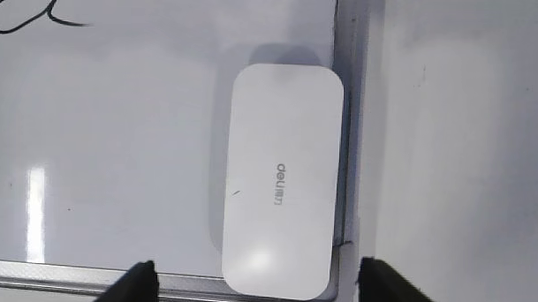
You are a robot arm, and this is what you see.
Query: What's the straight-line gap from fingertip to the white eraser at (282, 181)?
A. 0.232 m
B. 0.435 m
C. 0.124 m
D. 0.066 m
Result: C.
